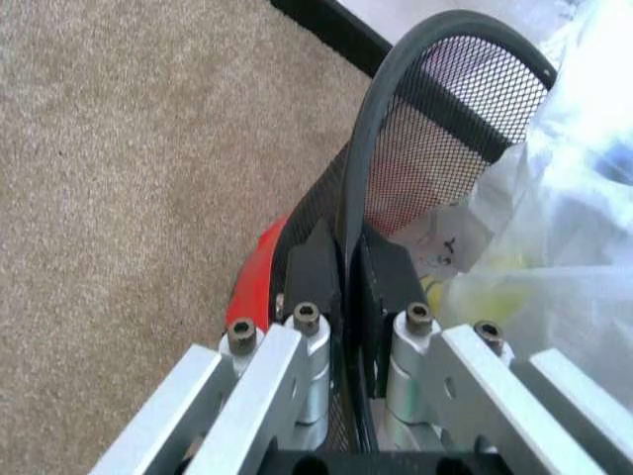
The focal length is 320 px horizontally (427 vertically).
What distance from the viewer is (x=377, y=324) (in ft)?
0.312

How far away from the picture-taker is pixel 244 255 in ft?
1.184

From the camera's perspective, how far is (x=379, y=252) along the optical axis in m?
0.115

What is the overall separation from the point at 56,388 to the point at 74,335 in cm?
3.3

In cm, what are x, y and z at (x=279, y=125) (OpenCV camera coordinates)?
(-4.5, -10.7, 40.2)

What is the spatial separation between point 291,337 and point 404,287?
4.1 centimetres

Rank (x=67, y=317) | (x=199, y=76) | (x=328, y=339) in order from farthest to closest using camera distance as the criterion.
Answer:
(x=199, y=76) > (x=67, y=317) > (x=328, y=339)

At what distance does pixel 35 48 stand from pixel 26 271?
0.155 metres

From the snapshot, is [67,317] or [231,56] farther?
[231,56]

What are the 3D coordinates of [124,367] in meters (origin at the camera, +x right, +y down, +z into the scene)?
(-0.176, 0.089, 0.292)

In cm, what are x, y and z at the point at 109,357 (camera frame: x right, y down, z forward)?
(-18.7, 8.1, 28.8)

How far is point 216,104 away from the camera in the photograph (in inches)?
14.47

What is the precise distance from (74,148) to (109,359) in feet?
0.495

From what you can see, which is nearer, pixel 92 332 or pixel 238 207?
pixel 92 332

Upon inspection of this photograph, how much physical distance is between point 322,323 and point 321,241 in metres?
0.035

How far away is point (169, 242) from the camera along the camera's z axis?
326 mm

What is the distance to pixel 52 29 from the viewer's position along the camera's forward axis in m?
0.303

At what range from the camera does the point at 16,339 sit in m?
0.261

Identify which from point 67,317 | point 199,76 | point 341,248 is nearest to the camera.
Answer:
point 341,248

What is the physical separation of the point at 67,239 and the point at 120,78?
0.431 feet

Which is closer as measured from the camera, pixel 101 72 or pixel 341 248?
pixel 341 248

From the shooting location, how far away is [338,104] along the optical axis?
0.449 m

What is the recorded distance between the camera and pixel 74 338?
27.8cm
